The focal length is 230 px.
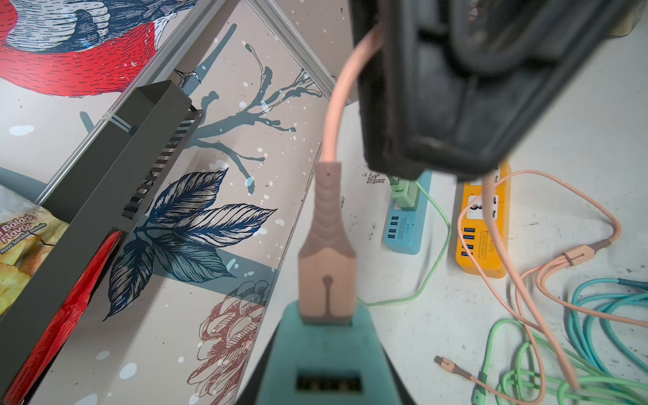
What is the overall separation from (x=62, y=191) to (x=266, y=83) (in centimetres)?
47.6

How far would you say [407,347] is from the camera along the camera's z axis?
31.3 centimetres

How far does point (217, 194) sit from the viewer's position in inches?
21.01

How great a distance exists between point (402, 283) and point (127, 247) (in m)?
0.49

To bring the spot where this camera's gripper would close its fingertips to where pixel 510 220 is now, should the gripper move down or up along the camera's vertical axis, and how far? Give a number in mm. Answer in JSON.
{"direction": "up", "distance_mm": 23}

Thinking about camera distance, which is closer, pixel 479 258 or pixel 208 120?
pixel 479 258

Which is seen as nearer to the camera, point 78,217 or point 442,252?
point 78,217

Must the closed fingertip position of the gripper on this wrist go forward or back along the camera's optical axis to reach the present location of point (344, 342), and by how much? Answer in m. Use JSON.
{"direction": "back", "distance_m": 0.038}

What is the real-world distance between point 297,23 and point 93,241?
655 mm

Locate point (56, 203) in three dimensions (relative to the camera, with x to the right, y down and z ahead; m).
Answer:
(-0.373, 0.008, 0.318)

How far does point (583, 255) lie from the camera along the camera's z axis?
0.24m

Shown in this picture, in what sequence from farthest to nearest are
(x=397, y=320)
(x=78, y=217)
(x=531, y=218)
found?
(x=397, y=320)
(x=531, y=218)
(x=78, y=217)

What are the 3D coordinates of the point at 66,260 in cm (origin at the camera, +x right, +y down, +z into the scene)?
(-28.0, 6.4, 24.8)

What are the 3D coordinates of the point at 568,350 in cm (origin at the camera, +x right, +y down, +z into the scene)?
(24.2, 14.1, 22.3)

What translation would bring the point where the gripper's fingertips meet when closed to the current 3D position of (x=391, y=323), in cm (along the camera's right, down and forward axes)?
(10.4, 12.6, 24.6)

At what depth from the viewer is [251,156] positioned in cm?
59.7

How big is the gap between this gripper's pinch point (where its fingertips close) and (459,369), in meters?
0.27

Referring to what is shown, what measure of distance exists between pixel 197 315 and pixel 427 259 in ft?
1.55

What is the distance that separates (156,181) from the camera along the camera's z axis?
320mm

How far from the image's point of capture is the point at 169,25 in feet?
1.57

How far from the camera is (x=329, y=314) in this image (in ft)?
0.20

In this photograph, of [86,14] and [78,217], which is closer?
[78,217]

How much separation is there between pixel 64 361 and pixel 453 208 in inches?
25.63

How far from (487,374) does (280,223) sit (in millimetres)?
505

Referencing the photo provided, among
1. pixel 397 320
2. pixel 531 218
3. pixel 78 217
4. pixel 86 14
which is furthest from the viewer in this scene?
pixel 86 14

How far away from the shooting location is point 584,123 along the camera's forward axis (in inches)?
11.79

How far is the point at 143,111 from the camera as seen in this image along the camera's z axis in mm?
397
